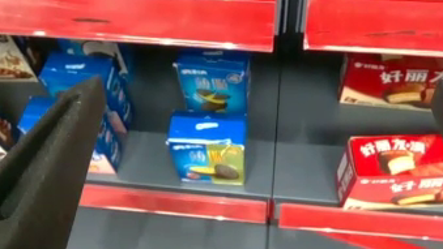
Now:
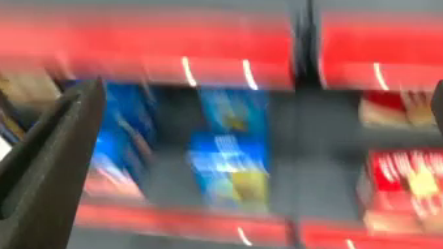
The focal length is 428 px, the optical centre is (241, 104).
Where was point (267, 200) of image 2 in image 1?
[244, 178]
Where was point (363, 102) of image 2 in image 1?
[344, 78]
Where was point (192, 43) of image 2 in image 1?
[167, 9]
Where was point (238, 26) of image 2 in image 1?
out of view
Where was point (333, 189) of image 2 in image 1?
[311, 169]
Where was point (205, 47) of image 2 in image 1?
[181, 13]
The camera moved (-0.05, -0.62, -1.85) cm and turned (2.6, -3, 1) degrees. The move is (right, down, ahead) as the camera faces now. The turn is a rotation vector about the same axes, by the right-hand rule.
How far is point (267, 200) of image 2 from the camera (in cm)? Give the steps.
Same point in image 1: (244, 178)
Lens distortion: small
Corrected for the turn = (244, 178) rotated by (-2.6, 3, -1) degrees = (268, 198)
Parallax in y = 198 - 200 = -2 px, too small to triangulate
Depth ≈ 67.7 cm
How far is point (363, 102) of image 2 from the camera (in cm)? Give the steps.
Same point in image 1: (344, 78)
Lens distortion: small
Corrected for the turn = (344, 78) rotated by (-2.6, 3, -1) degrees = (368, 95)
Parallax in y = 95 - 102 = -7 px, too small to triangulate
Depth ≈ 70.2 cm
